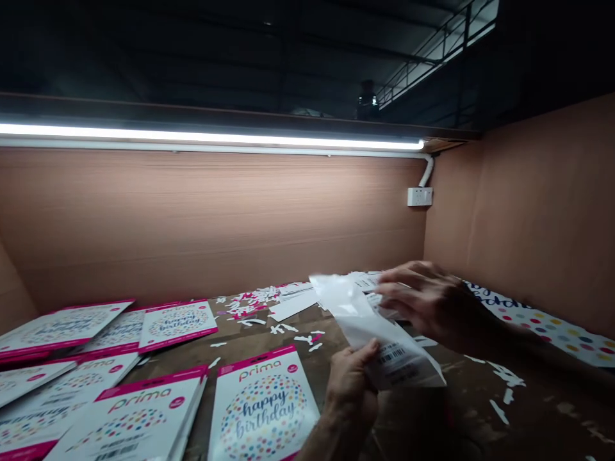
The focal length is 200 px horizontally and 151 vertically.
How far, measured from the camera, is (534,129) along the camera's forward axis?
15.20 inches

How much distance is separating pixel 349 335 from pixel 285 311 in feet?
1.016

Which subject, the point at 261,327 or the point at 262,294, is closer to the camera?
the point at 261,327

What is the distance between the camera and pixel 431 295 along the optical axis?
0.161 meters

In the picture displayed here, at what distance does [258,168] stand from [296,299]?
521mm

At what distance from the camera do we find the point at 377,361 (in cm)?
25.6

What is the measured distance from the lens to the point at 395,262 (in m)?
0.831

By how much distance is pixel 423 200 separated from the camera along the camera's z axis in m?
0.706

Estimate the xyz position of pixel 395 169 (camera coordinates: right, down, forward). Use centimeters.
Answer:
(31.6, -28.9, 68.1)

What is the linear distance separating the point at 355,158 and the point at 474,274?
0.627 meters

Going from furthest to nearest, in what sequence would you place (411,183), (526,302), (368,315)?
(411,183), (526,302), (368,315)

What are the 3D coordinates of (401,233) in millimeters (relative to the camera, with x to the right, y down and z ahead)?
(387, 16, 784)

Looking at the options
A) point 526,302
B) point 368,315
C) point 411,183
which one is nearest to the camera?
point 368,315

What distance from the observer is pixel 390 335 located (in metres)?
0.275

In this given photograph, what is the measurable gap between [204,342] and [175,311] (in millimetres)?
187

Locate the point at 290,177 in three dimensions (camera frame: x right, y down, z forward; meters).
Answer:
(-0.048, -0.221, 0.638)

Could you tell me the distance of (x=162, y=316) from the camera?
576 millimetres

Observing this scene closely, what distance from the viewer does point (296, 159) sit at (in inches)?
24.03

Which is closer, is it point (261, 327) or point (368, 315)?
point (368, 315)

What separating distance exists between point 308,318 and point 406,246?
1.790 ft

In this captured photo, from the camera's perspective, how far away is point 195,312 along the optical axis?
1.952ft

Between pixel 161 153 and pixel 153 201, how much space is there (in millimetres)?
166
